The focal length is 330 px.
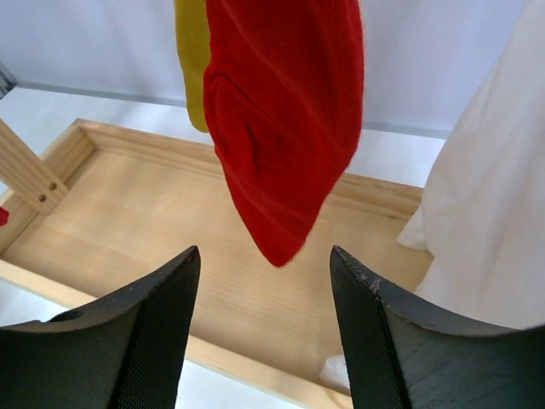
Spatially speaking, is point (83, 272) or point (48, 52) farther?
point (48, 52)

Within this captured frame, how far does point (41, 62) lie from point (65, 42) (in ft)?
0.338

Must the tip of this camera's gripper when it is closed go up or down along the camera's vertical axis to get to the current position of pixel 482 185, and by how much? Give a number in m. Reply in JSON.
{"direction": "up", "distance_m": 0.035}

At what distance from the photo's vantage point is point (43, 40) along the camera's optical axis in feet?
1.915

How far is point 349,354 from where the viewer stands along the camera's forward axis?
11.5cm

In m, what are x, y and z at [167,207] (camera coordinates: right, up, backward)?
(-0.139, 0.000, -0.440)

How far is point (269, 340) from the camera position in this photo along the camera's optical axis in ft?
1.084

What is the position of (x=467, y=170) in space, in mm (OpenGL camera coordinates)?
(138, 26, -234)

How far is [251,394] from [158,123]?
42.9 cm

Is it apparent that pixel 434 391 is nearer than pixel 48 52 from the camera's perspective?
Yes

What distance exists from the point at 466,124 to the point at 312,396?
23.2 centimetres

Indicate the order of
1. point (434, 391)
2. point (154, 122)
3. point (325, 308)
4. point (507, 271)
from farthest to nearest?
1. point (154, 122)
2. point (325, 308)
3. point (507, 271)
4. point (434, 391)

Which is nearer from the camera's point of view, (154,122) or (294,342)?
(294,342)

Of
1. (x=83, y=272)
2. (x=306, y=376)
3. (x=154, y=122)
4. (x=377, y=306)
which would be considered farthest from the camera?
(x=154, y=122)

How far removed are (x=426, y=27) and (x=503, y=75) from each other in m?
0.254

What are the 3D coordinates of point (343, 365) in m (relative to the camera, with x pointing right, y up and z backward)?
(0.063, -0.141, -0.295)

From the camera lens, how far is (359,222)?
1.299 feet

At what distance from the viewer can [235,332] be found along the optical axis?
33.8cm

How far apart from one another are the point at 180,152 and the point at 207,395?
29.2 cm

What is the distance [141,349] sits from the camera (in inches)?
3.15

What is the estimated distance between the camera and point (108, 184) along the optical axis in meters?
0.475

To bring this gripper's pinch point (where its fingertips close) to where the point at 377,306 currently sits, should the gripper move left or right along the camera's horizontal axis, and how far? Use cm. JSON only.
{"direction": "right", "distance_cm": 3.1}

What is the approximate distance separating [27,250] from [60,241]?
4.2 cm

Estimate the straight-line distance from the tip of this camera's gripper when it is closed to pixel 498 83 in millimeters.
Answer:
169

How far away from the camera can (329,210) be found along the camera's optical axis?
16.14 inches

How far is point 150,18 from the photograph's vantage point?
486 mm

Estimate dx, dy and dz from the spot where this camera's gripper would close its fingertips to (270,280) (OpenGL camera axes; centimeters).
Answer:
(0.1, -6.0, -21.8)
